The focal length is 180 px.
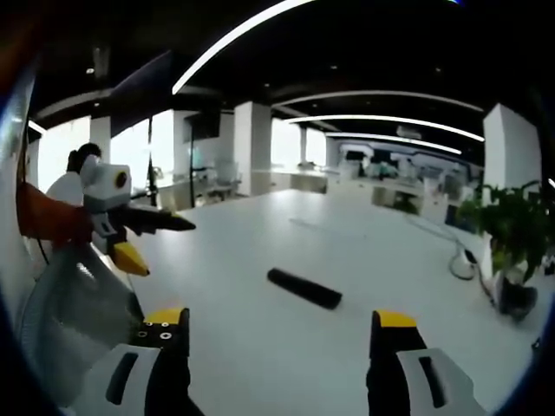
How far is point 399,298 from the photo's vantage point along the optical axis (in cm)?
28.2

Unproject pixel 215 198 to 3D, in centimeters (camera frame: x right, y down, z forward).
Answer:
(-107.8, -40.2, 299.9)

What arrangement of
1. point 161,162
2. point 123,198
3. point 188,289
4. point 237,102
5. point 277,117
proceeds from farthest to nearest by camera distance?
1. point 277,117
2. point 237,102
3. point 161,162
4. point 188,289
5. point 123,198

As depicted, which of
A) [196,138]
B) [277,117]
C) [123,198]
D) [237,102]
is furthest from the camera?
[277,117]

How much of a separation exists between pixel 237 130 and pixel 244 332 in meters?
4.241

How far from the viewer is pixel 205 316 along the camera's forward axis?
25.0 cm

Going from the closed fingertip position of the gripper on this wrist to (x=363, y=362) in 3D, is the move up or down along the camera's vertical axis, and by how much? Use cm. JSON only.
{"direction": "down", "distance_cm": 13.0}

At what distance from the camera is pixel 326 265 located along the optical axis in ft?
1.343

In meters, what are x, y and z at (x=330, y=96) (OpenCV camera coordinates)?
(1.167, -2.821, 3.298)

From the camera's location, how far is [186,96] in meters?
2.762

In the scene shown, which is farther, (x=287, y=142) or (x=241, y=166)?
(x=287, y=142)

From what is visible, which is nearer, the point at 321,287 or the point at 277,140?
the point at 321,287

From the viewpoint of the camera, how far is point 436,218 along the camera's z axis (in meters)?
1.822

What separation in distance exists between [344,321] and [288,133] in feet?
16.719

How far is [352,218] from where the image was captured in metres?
0.747

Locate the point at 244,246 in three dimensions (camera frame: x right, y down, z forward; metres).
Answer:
(-0.091, 0.066, 0.490)

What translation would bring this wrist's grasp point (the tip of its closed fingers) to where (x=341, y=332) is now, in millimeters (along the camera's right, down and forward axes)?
(82, 109, 101)

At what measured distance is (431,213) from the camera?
1899 mm

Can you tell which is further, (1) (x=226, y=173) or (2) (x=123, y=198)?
(1) (x=226, y=173)

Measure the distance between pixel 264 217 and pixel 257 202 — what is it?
253 mm

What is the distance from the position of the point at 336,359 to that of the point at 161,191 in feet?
7.444

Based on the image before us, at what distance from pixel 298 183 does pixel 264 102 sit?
2109 millimetres

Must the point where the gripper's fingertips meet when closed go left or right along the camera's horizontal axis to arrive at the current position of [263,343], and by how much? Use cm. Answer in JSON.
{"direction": "left", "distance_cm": 3.3}

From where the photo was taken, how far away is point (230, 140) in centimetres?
379.9

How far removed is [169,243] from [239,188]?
3478mm

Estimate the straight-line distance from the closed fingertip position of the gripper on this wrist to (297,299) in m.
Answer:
0.194

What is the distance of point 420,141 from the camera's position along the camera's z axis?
3.544m
